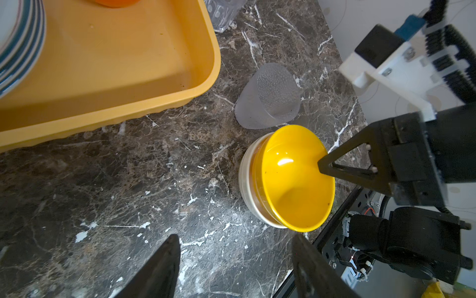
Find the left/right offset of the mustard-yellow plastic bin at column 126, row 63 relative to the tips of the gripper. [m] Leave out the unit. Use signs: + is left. 0.132
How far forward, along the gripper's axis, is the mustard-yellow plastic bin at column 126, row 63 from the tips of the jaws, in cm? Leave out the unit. 16.7
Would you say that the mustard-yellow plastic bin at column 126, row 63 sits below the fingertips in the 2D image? no
